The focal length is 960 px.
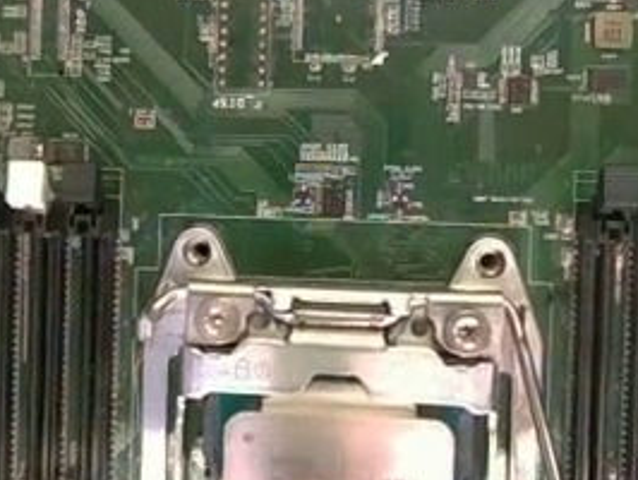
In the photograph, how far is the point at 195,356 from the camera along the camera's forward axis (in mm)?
179

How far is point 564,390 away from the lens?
0.603ft

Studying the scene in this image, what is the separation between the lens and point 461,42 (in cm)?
18.2

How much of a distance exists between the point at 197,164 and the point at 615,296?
82 mm

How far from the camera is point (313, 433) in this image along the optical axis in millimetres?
179

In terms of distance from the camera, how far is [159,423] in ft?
0.610

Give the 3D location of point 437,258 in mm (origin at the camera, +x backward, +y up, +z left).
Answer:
(-184, -3, -22)

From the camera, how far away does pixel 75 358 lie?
7.32 inches

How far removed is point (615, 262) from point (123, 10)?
0.105 meters

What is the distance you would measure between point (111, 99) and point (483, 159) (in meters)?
0.073

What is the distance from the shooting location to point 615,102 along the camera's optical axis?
18.2 centimetres

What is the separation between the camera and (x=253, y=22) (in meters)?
0.182

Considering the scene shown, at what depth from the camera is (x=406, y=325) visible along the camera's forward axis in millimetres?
181

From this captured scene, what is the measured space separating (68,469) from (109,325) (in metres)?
0.030

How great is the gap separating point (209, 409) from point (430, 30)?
83 millimetres

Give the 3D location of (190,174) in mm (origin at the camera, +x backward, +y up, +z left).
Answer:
(-184, 13, 25)

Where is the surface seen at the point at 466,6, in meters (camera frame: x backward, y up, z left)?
(-0.181, 0.045, -0.028)
